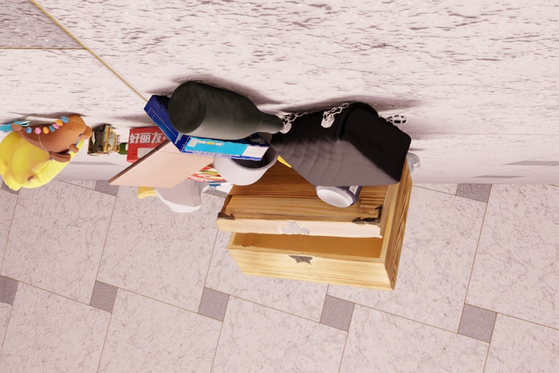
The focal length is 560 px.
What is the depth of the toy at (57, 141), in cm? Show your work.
Edges: (21, 138), (90, 127)
Real size ≈ 10.2 cm
Size in the image = √((90 - 21)² + (138 - 127)²) = 70 px
Depth = focal length × real size / size in the image = 560 × 10.2 / 70 = 81.6 cm
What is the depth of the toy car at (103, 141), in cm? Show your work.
Edges: (88, 141), (119, 141)
Real size ≈ 5.3 cm
Size in the image = 119 - 88 = 31 px
Depth = focal length × real size / size in the image = 560 × 5.3 / 31 = 95.7 cm
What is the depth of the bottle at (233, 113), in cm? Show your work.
Edges: (169, 100), (282, 128)
Real size ≈ 13.3 cm
Size in the image = √((282 - 169)² + (128 - 100)²) = 116 px
Depth = focal length × real size / size in the image = 560 × 13.3 / 116 = 64.2 cm
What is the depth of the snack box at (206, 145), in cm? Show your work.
Edges: (143, 108), (262, 157)
Real size ≈ 15.5 cm
Size in the image = √((262 - 143)² + (157 - 108)²) = 129 px
Depth = focal length × real size / size in the image = 560 × 15.5 / 129 = 67.3 cm
